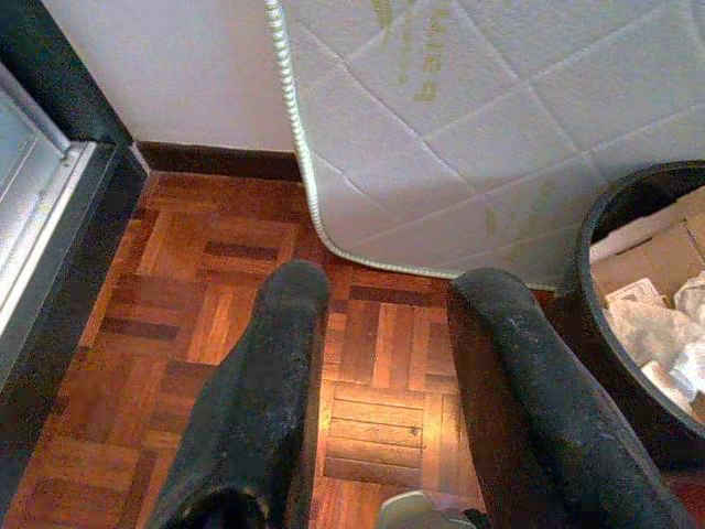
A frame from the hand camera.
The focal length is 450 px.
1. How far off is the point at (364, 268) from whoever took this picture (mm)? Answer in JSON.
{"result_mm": 701}
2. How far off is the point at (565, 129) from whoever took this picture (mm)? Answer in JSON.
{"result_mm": 386}
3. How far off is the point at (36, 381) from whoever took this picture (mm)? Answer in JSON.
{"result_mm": 594}
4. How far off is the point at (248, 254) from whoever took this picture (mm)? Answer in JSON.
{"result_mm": 725}
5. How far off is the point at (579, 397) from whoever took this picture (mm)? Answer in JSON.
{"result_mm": 61}
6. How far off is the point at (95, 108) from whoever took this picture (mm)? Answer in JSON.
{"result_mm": 651}
